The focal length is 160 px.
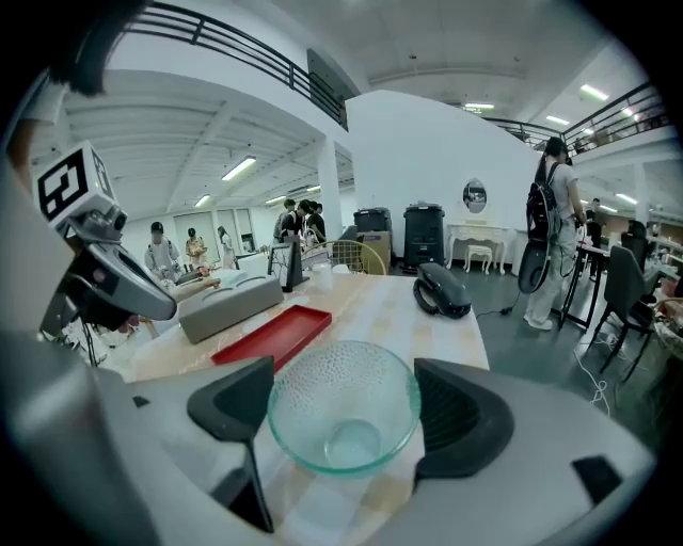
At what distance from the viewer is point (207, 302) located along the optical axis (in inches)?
11.19

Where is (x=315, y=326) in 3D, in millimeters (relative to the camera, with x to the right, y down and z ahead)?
(-47, 87, 281)

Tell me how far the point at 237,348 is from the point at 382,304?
29.1 cm

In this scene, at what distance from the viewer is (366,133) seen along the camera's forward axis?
7.864 ft

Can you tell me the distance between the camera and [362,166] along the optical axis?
2.65 m

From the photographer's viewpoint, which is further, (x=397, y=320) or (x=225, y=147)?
(x=225, y=147)

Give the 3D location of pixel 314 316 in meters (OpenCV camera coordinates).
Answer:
(-0.055, 0.076, 0.314)

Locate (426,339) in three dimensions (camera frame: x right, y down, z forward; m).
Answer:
(0.128, 0.093, 0.219)

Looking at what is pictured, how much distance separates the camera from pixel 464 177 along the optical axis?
2.02 metres

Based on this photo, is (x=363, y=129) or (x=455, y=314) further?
(x=363, y=129)

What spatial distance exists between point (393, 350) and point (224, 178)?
3.92 meters

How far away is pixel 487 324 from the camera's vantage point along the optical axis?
1059 millimetres

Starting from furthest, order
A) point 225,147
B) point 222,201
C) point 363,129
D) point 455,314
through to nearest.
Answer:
point 222,201, point 363,129, point 225,147, point 455,314

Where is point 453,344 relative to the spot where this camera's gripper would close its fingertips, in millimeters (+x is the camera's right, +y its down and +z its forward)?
(167, 43, 89)

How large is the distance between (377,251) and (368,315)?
2.05 metres

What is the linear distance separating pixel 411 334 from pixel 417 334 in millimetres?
10

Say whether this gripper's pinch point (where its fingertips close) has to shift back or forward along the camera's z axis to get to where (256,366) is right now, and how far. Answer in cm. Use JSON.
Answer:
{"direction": "back", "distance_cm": 3.9}

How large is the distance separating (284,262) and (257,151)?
3.27 metres

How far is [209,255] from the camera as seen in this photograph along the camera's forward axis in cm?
411.2

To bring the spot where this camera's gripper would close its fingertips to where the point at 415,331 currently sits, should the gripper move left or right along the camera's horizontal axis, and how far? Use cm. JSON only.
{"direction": "right", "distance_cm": 12.7}

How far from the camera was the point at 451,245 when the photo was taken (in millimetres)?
2234

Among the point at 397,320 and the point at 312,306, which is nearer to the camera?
the point at 397,320

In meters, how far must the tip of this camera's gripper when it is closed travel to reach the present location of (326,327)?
0.18

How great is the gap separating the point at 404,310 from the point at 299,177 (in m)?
4.71

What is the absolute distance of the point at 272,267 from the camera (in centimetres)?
50.8

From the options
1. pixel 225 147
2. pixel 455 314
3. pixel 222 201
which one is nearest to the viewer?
pixel 455 314

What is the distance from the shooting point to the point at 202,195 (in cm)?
326.9
